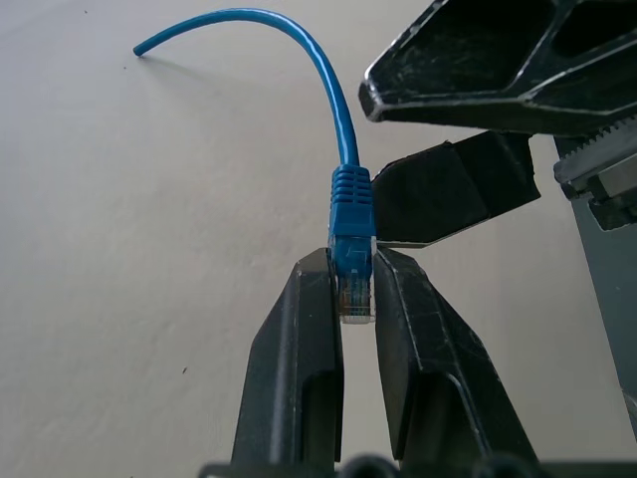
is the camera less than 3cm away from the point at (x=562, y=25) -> No.
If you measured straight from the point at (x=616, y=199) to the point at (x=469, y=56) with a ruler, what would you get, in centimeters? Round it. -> 6cm.
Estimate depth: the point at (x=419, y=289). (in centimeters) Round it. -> 8cm.
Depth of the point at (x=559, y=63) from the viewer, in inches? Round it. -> 3in.
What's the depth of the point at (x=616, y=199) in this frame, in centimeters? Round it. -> 10cm.
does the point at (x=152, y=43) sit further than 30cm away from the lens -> No.
